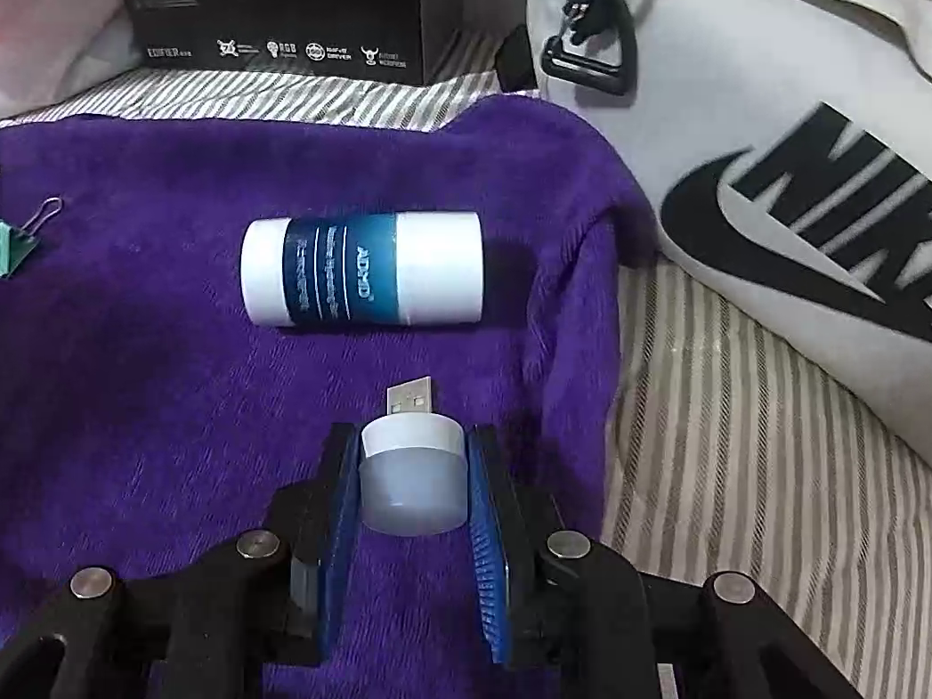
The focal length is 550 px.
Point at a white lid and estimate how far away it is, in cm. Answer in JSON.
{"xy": [261, 259], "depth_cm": 16.5}
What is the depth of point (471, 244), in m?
0.163
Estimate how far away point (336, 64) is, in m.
0.296
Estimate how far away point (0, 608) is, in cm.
12.1
